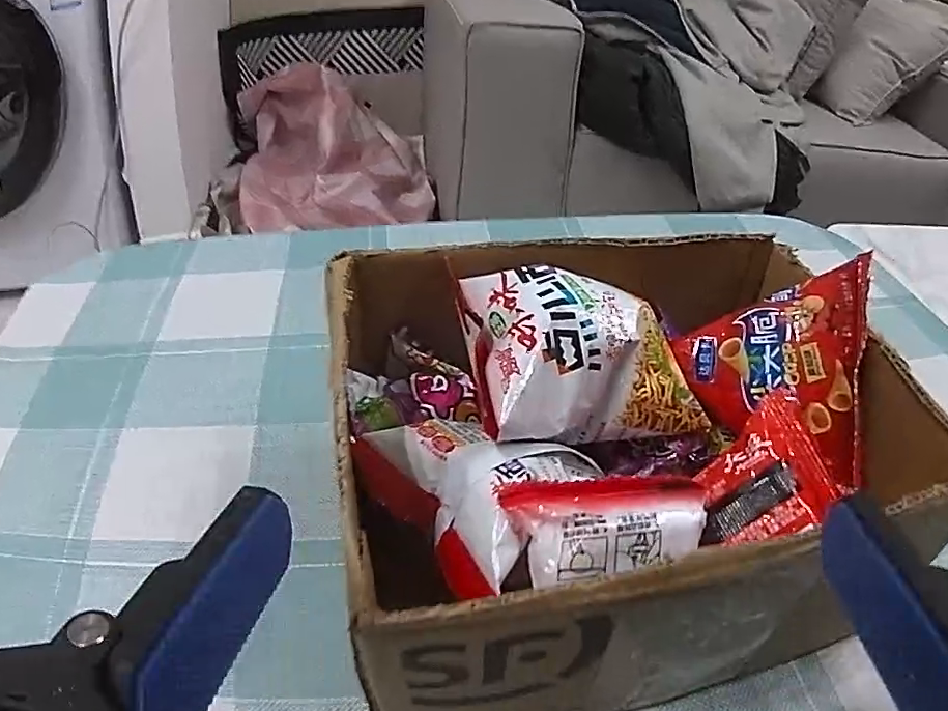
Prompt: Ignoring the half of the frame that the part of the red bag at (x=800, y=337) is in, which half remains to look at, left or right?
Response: left

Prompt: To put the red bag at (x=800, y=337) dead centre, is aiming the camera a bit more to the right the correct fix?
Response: yes

